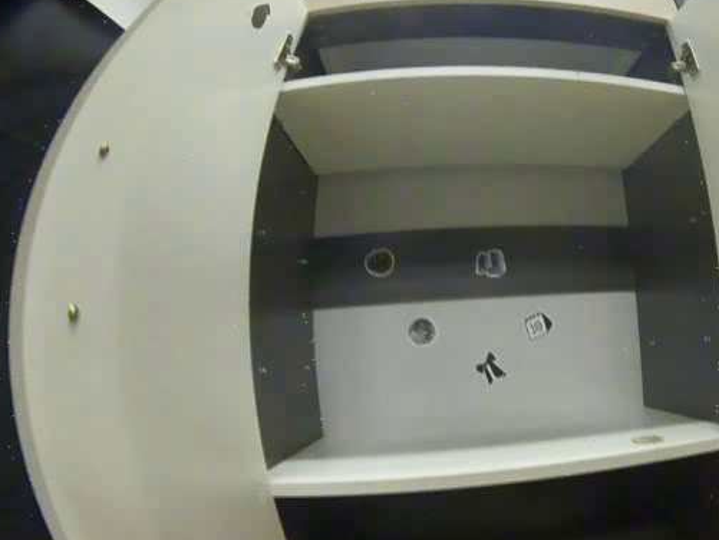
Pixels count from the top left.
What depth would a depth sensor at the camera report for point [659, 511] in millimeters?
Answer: 426 millimeters.
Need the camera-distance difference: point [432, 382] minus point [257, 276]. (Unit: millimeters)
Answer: 154 millimeters.
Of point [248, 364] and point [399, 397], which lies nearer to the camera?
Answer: Point [248, 364].
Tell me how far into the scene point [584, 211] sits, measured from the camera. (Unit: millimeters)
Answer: 628 millimeters.
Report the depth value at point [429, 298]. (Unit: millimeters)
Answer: 636 millimeters.
